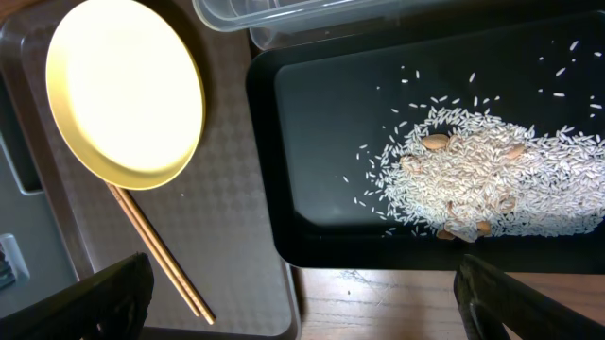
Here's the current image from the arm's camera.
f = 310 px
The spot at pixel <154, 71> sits 30.2 cm from the camera.
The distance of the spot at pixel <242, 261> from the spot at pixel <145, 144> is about 16.4 cm.
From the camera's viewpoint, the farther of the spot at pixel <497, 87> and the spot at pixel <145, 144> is the spot at pixel <145, 144>.
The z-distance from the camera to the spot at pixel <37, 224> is 37.0 cm.
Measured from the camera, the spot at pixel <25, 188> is 36.1 cm away.
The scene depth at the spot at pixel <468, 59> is 23.1 cm.
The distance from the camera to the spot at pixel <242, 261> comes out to 33.7 cm.
